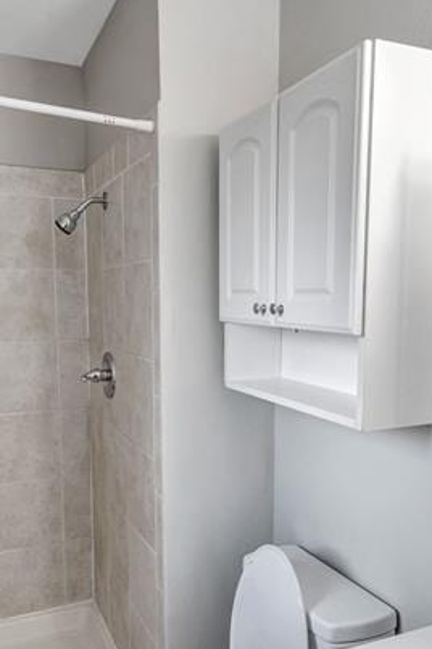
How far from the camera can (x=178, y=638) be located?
1885mm

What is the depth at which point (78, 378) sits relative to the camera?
114 inches

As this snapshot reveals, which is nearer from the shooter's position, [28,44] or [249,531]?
[249,531]

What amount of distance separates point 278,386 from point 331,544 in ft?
1.47

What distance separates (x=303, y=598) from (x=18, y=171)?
2.05m

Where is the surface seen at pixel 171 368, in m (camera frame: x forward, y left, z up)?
(1.89, 0.12, -0.13)

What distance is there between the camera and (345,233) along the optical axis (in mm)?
1287

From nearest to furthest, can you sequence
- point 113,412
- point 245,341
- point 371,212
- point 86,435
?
point 371,212
point 245,341
point 113,412
point 86,435

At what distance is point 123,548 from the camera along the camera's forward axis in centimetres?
240

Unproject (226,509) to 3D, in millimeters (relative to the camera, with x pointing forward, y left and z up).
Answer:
(1960, -30, -561)

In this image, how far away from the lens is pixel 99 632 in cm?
274

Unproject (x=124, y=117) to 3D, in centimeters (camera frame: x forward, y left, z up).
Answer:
(226, 28, 63)

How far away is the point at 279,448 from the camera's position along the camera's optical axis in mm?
2013

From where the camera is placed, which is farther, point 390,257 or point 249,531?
point 249,531

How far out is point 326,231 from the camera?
1354 mm

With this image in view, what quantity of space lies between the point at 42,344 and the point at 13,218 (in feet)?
1.64

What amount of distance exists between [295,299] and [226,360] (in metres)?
0.46

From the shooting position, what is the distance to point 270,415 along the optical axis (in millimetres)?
2037

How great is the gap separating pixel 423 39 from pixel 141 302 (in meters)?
1.06

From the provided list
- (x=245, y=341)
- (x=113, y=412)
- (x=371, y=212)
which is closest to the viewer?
(x=371, y=212)

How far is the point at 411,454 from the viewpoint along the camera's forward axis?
1.38m

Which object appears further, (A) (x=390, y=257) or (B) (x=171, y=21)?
(B) (x=171, y=21)

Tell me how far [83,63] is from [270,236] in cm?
165
